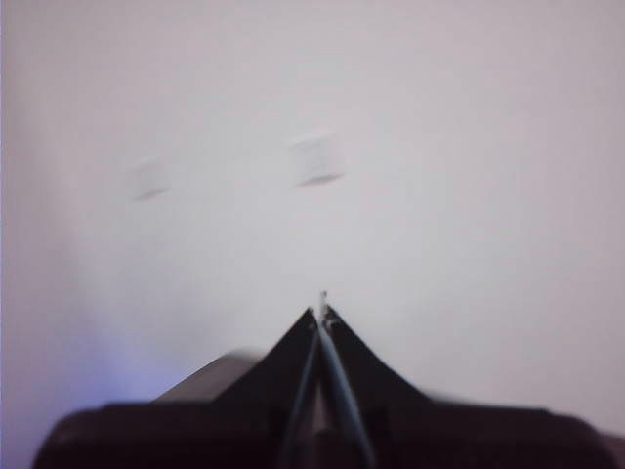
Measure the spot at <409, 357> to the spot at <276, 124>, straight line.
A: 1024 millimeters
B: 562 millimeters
B: 562 millimeters

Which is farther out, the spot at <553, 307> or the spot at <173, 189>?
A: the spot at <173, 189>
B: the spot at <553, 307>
A: the spot at <173, 189>

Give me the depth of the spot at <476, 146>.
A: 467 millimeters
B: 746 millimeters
B: 746 millimeters

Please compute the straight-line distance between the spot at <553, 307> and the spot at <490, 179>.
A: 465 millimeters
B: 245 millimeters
B: 245 millimeters

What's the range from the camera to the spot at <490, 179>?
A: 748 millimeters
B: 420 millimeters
A: 748 millimeters

